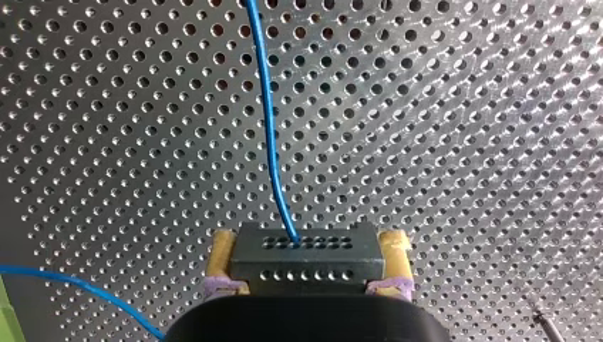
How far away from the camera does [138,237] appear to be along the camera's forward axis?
408 millimetres

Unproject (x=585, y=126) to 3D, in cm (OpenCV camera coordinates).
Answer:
(22.4, -4.5, 34.2)

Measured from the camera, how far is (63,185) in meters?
0.377

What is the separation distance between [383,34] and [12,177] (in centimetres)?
33.5

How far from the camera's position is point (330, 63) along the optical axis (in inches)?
12.74

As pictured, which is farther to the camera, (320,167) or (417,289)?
(417,289)

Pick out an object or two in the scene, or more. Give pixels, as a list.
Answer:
- blue cable [266, 107]
- black connector [302, 261]

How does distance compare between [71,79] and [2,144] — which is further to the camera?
[2,144]

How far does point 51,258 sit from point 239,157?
0.220 meters

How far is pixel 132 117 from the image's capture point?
1.132 ft

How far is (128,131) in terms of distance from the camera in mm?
354

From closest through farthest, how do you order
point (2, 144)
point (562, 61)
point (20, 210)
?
point (562, 61), point (2, 144), point (20, 210)

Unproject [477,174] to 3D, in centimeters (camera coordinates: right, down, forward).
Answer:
(14.8, -0.7, 36.5)

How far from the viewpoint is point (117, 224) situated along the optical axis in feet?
1.299

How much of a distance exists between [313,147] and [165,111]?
0.122m

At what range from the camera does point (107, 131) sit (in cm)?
35.2

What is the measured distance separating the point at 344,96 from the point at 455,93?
0.086 metres

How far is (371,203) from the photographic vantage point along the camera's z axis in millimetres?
380
